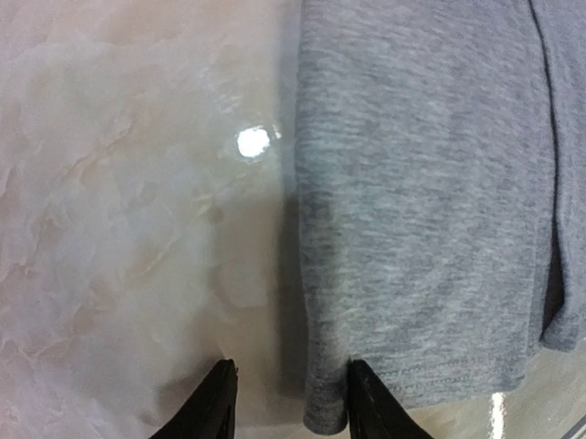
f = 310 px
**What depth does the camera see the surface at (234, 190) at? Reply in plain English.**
Roughly 92 mm from the viewpoint.

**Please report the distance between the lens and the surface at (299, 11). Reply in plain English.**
90 mm from the camera.

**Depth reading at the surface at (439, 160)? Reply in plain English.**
96 mm, roughly.

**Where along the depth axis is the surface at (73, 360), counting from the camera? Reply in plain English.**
Maybe 89 mm.

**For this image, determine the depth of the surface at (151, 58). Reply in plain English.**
It's roughly 87 mm from the lens.

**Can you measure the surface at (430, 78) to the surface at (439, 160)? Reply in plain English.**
About 29 mm.

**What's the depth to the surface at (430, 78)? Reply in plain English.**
Estimated at 94 mm.

